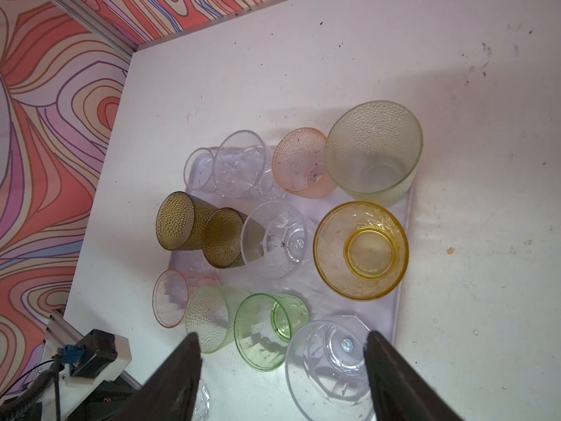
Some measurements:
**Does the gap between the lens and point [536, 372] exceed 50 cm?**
no

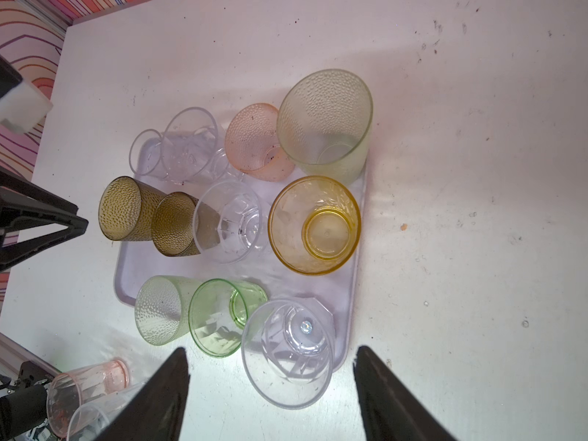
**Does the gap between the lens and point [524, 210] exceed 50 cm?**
no

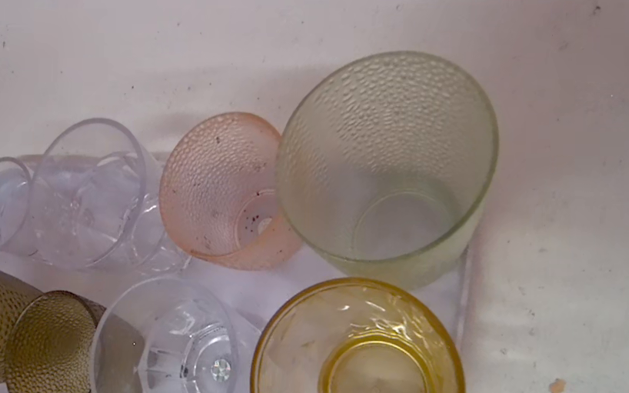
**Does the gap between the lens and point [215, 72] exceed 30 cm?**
yes

